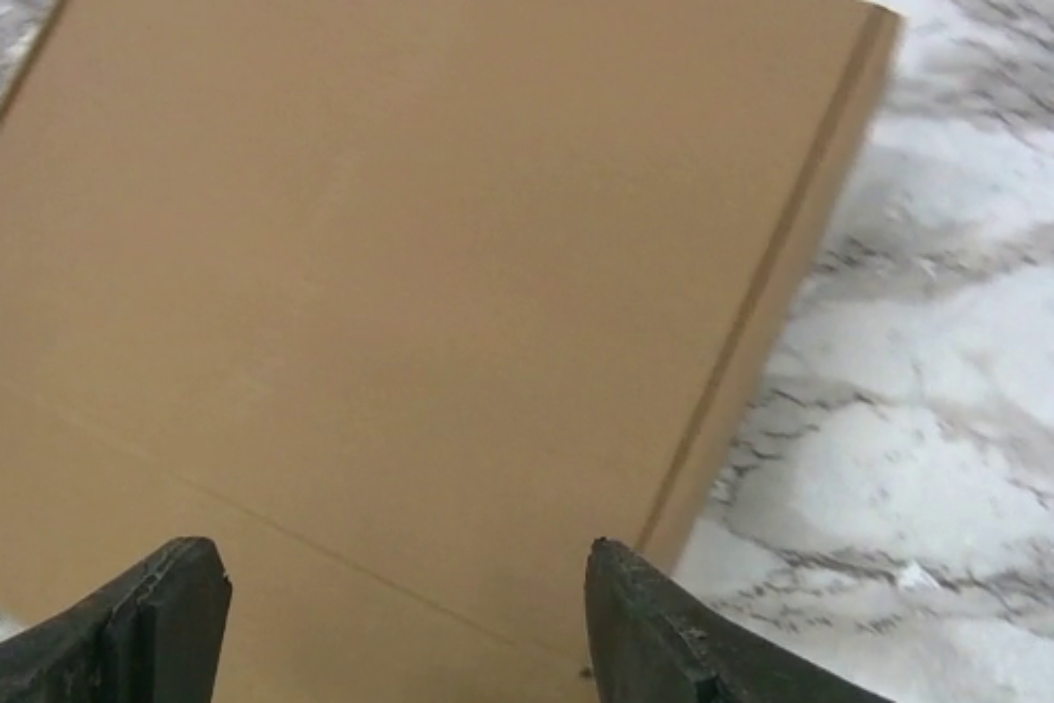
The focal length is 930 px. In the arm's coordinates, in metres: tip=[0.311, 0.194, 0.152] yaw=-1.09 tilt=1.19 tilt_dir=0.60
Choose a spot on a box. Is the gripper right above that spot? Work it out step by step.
Box: pixel (337, 312)
Where the gripper would land: (508, 611)
Offset right in the picture: about -0.044 m
Offset up in the picture: about 0.082 m
Picture right, in the arm's axes = (cos(yaw), sin(yaw)) = (cos(-1.09), sin(-1.09)) = (0.462, -0.887)
Picture up, in the arm's axes = (-sin(yaw), cos(yaw)) = (0.887, 0.462)
Move = offset right * picture right + offset up * picture up = -0.044 * (0.462, -0.887) + 0.082 * (0.887, 0.462) = (0.052, 0.077) m
Target = tip + move = (0.311, 0.194) + (0.052, 0.077) = (0.363, 0.271) m
Length of the move = sqrt(0.052^2 + 0.077^2) = 0.093 m
Lined up (within 0.02 m)? 0.093 >= 0.02, so no
